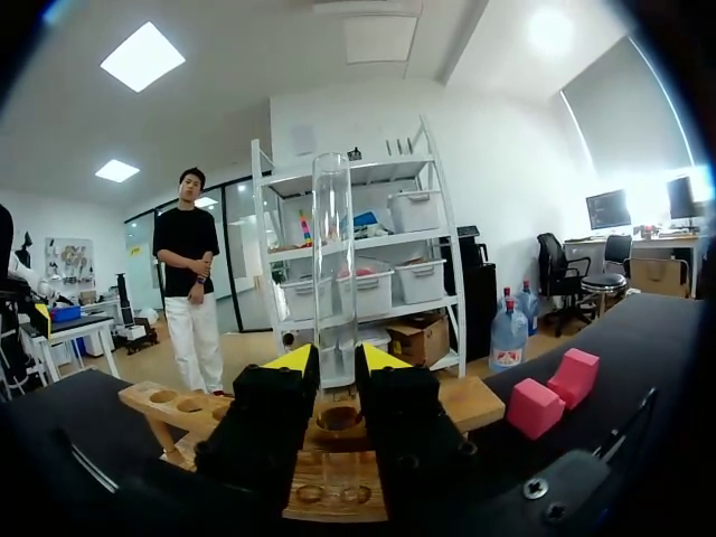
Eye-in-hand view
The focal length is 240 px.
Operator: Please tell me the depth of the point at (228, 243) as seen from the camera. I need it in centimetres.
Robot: ~324.0 centimetres
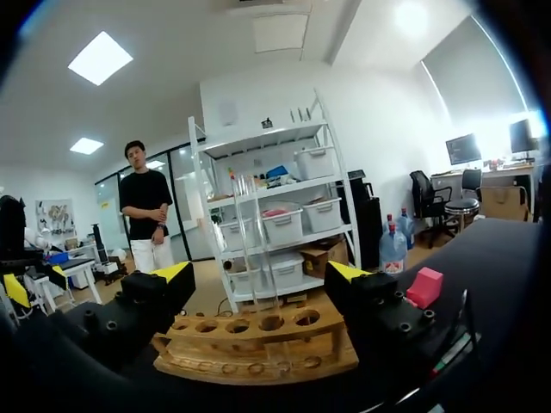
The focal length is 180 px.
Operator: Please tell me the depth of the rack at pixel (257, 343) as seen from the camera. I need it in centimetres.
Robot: ~12.1 centimetres
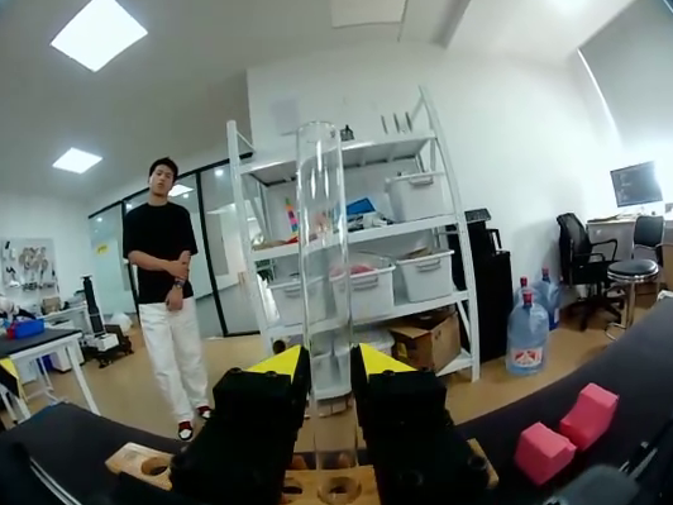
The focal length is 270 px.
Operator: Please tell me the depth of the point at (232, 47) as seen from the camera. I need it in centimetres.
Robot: ~153.4 centimetres
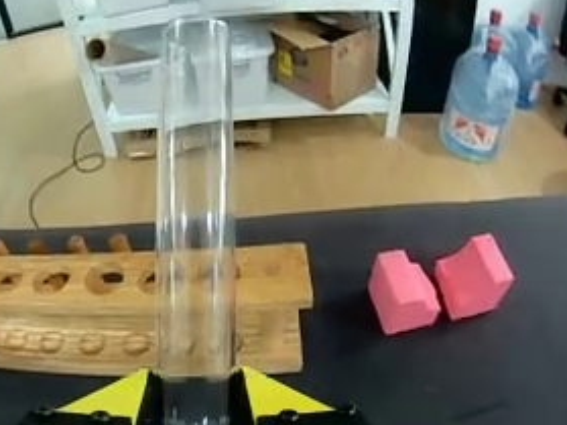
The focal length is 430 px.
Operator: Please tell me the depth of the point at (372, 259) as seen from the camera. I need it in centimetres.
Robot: ~32.4 centimetres
